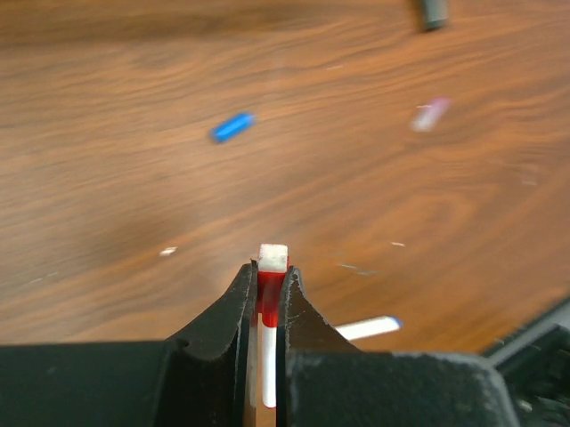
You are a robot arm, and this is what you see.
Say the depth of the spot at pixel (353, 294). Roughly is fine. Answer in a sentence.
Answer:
The spot at pixel (353, 294) appears at a camera distance of 32 cm.
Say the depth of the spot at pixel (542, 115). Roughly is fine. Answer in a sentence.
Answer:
The spot at pixel (542, 115) appears at a camera distance of 42 cm.
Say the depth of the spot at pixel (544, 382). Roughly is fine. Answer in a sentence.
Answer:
The spot at pixel (544, 382) appears at a camera distance of 44 cm.
